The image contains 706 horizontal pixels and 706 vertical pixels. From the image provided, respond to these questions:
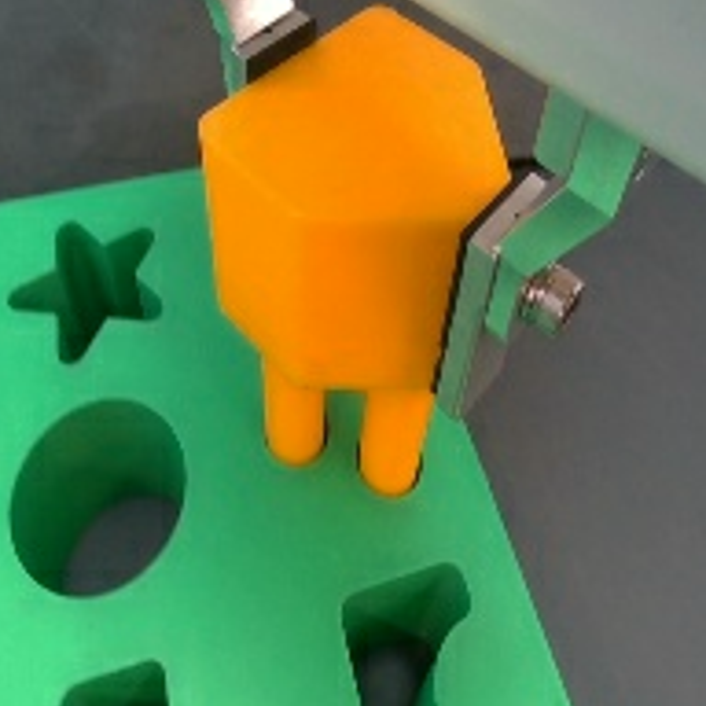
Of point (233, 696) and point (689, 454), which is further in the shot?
point (689, 454)

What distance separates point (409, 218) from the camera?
113 millimetres

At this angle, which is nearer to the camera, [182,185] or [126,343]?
[126,343]

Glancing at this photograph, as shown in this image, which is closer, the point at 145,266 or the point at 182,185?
the point at 145,266

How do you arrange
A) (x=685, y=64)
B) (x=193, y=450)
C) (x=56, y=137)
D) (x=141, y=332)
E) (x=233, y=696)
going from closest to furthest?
(x=685, y=64) → (x=233, y=696) → (x=193, y=450) → (x=141, y=332) → (x=56, y=137)

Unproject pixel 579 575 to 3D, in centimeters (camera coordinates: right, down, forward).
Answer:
(9.0, 6.7, 22.9)

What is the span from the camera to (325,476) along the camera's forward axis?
0.18 meters

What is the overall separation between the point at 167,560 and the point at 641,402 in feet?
0.73

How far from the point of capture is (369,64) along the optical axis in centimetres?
14.1

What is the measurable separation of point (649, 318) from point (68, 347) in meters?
0.27

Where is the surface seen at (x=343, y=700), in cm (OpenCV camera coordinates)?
(-0.2, 7.0, 15.1)

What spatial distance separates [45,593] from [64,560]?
5.1 centimetres

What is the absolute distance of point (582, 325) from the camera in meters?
0.29

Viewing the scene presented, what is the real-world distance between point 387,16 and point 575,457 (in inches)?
6.65

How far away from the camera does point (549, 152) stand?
10.3 centimetres

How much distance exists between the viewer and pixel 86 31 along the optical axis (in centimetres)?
28.9

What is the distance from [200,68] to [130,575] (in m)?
0.20

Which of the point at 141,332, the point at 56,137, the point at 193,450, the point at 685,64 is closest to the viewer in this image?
the point at 685,64

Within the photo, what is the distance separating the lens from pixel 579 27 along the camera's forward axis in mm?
71

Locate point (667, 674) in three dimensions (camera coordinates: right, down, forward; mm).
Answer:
(117, 90, 213)

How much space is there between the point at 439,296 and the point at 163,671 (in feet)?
0.35

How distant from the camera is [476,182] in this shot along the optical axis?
120 mm

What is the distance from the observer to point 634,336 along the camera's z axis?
29.5 cm
